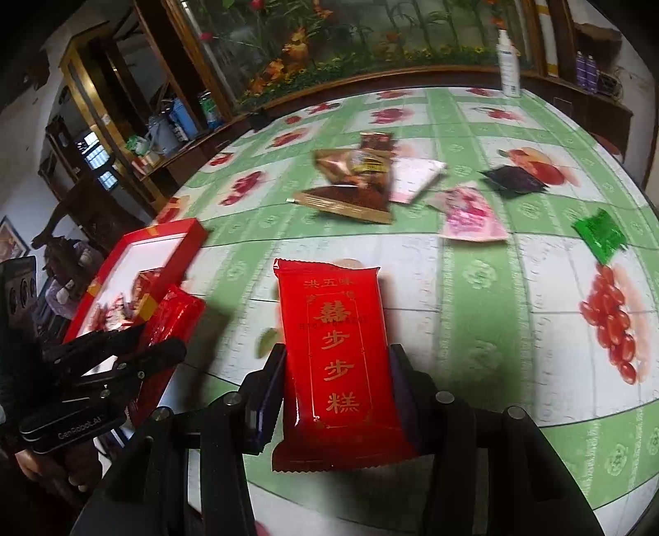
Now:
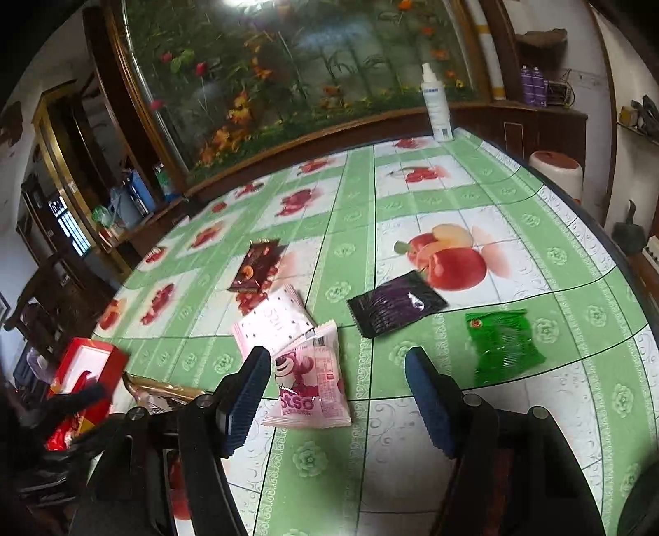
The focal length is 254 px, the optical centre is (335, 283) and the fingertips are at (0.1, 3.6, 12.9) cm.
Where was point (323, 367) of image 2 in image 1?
[482, 201]
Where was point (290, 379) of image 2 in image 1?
[462, 203]
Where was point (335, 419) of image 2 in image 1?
[500, 235]
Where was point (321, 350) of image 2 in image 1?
[476, 192]
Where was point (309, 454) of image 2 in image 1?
[478, 270]
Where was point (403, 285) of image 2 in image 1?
[519, 170]
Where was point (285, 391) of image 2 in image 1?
[458, 212]
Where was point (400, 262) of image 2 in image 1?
[506, 161]
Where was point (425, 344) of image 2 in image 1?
[539, 207]
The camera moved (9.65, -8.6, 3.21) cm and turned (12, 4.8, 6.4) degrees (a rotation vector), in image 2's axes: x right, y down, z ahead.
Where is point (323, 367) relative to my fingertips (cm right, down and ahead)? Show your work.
Match in image 1: (482, 201)
Lens distortion: too large to triangulate
Depth by eye ~ 14.4 cm
Right of the camera ~ -0.7 cm
Down from the camera ~ 5.0 cm
From the fingertips = (right, down, depth) - fingertips = (-0.7, 5.0, 14.4) - (0.1, 3.6, 12.9) = (-0.8, 1.4, 1.5) cm
Between the fingers? maybe
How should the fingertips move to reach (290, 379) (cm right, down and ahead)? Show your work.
Match in image 1: (462, 203)
Lens distortion: too large to triangulate
Depth by eye ~ 13.9 cm
Right of the camera ~ -2.6 cm
Down from the camera ~ 5.6 cm
From the fingertips = (right, down, depth) - fingertips = (-2.6, 5.6, 13.9) - (0.1, 3.6, 12.9) = (-2.7, 2.0, 1.0) cm
Between the fingers? no
